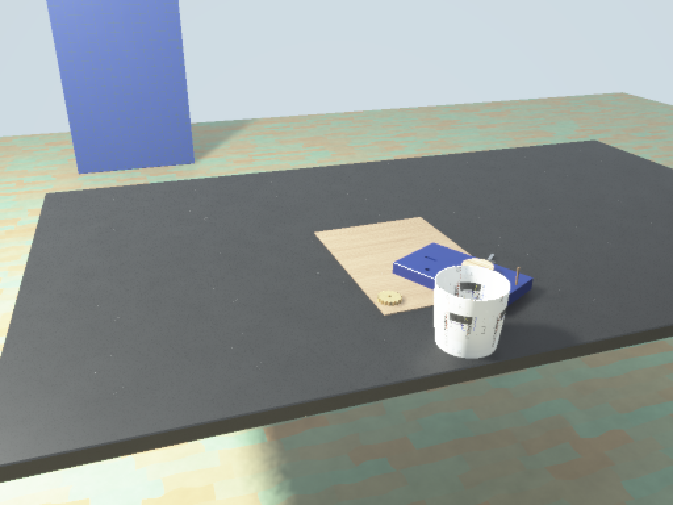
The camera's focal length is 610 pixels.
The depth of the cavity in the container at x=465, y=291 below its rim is 10.0cm.
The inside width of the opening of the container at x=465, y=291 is 10.6cm.
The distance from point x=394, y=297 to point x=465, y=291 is 13.1cm.
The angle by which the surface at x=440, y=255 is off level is 0°.
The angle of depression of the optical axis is 26°.
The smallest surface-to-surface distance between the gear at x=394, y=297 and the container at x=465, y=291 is 9.1cm.
